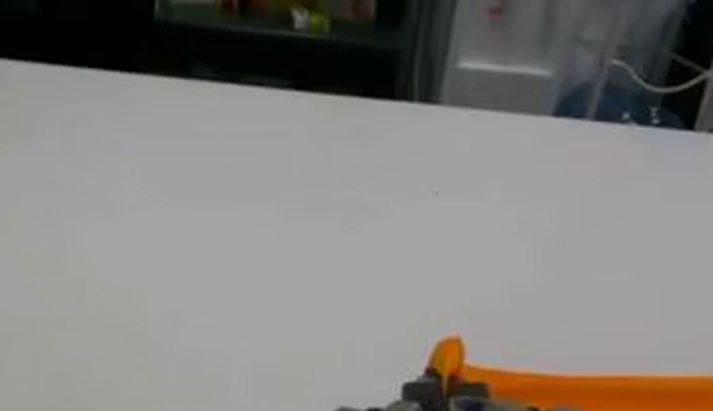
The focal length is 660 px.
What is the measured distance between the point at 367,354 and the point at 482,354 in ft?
0.155

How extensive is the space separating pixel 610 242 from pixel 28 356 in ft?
0.898

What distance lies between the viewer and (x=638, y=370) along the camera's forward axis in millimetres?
261

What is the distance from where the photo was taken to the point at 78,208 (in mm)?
317

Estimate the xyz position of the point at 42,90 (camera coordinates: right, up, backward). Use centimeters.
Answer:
(-18.9, 6.9, -41.5)

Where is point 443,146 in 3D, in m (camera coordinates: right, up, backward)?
(0.055, 0.037, -0.413)

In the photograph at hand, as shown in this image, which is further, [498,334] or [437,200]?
[437,200]

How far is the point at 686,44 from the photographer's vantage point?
5.913 ft

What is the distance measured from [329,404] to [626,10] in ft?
6.204

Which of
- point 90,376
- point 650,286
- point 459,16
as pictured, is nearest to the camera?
point 90,376

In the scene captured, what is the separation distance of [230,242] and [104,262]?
0.054 meters

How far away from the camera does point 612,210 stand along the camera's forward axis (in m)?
0.367

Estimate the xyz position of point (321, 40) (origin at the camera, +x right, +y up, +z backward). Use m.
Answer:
(-0.076, 0.375, -1.532)

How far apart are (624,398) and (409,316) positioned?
3.64 inches

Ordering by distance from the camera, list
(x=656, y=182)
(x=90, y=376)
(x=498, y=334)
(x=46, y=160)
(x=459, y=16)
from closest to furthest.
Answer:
1. (x=90, y=376)
2. (x=498, y=334)
3. (x=46, y=160)
4. (x=656, y=182)
5. (x=459, y=16)

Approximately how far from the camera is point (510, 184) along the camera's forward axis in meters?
0.382

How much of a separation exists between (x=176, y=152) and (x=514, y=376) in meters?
0.221

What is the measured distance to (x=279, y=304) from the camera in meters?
0.275

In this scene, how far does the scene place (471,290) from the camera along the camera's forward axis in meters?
0.295

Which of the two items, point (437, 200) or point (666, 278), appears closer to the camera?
point (666, 278)

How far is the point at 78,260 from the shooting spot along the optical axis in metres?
0.286

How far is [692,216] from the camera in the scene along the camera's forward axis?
1.223ft

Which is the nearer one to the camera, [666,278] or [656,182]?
[666,278]
